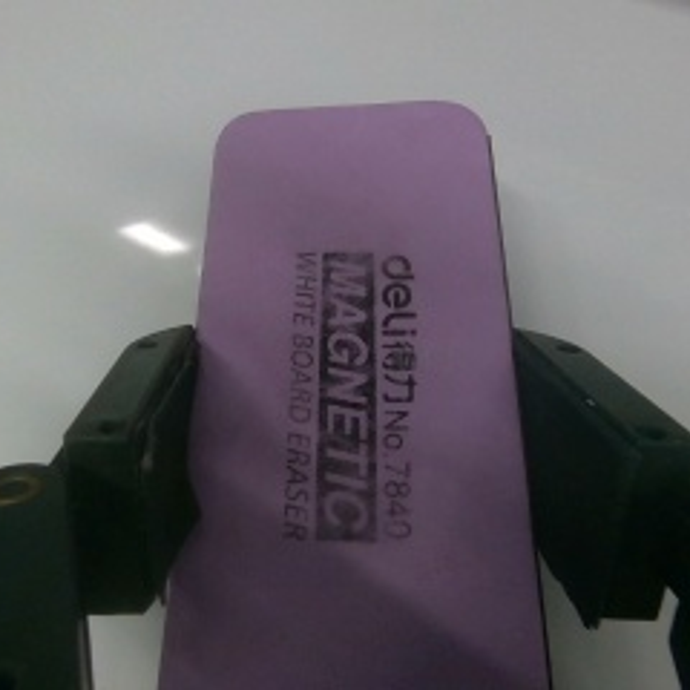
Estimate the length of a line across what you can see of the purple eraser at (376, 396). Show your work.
Actual span: about 4.3 cm
Opposite edges: (196, 396), (513, 396)
Span in pixels = 513 - 196 = 317 px
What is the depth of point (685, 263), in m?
0.133
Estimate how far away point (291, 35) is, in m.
0.167
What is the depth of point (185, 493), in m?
0.083
